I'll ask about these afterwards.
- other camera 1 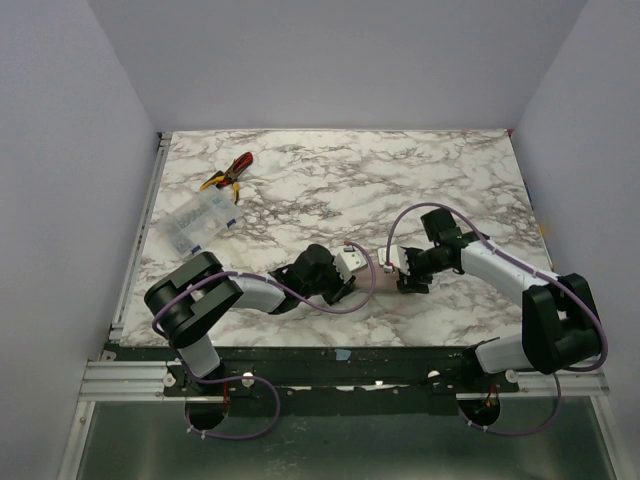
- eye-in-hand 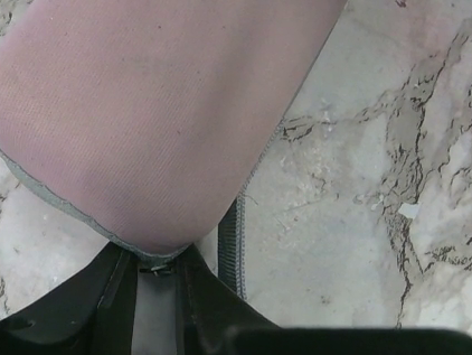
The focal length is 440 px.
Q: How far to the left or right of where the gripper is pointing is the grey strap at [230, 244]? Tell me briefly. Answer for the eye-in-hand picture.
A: 0.027m right, approximately.
